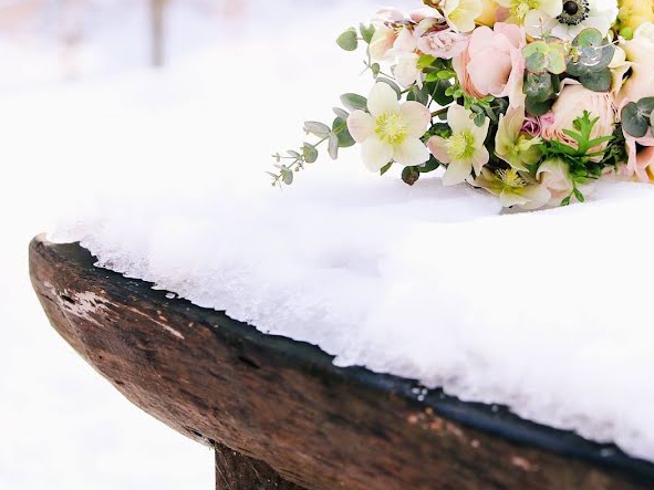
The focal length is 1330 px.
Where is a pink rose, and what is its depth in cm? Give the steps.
Location: (492, 62)
Edge pixels: (486, 94), (501, 22)
Size in pixels = sqrt((501 - 486)**2 + (94 - 22)**2) = 74 px
Actual size ~ 5.6 cm
Distance from the camera = focal length * actual size / size in pixels = 1330 * 5.6 / 74 = 100.6 cm
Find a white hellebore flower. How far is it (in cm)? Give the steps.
Location: (390, 129)
Edge pixels: (366, 96), (415, 164)
Size in pixels = sqrt((415 - 366)**2 + (164 - 96)**2) = 84 px
Actual size ~ 6.4 cm
Distance from the camera = focal length * actual size / size in pixels = 1330 * 6.4 / 84 = 101.3 cm
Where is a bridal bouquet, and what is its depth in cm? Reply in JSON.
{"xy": [570, 61], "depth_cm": 100.4}
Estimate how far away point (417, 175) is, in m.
1.080
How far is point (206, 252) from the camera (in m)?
0.927
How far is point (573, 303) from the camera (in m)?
0.796
